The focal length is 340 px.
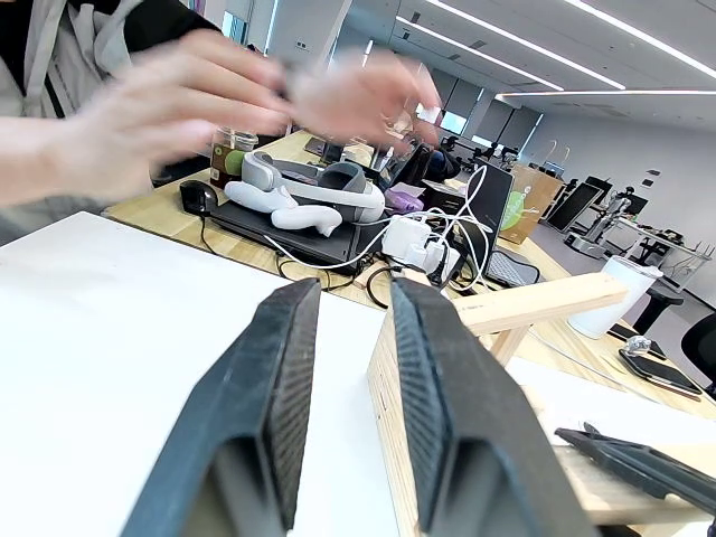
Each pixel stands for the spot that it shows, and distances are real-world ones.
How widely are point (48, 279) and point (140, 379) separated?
0.173m

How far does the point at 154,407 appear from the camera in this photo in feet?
0.930

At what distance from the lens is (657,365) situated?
71.9 centimetres

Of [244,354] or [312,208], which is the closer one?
[244,354]

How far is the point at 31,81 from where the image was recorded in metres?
0.434

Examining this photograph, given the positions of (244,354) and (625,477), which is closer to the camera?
(244,354)

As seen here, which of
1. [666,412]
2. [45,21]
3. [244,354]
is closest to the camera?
[244,354]

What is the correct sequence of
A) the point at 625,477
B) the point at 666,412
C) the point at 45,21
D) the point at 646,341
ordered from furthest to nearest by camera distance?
the point at 646,341 > the point at 666,412 > the point at 45,21 > the point at 625,477

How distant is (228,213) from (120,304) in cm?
28.8

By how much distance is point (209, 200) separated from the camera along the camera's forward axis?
0.628 metres

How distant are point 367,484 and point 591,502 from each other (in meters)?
0.168

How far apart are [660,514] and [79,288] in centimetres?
50.4

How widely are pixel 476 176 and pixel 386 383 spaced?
0.660 metres

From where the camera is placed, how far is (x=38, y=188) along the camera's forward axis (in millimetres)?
277

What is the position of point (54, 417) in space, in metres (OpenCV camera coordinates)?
(-0.222, 0.104, 0.249)

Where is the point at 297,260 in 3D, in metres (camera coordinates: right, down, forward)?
(-0.101, -0.029, 0.579)

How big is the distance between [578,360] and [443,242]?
0.343m

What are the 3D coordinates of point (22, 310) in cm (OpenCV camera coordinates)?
(-31.3, 3.2, 31.6)

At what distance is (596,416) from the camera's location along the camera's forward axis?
49.6 cm

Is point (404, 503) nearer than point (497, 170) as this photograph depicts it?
Yes

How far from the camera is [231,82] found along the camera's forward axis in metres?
0.233

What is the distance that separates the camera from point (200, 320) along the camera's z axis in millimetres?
388

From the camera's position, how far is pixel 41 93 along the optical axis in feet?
1.472
